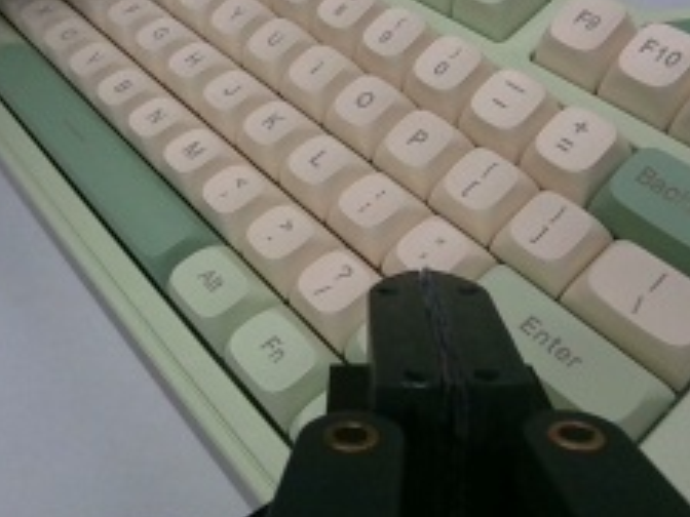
The distance between the camera and the keyboard seen at (x=358, y=146) comes out to 16.2 centimetres.
The camera is separated from the surface at (x=300, y=115) by 17.0 centimetres.
From the keyboard seen at (x=358, y=146) to the surface at (x=100, y=90) it is 8.0 centimetres.
Relative to the camera, the surface at (x=629, y=373) sits at a depth of 11.4 centimetres.
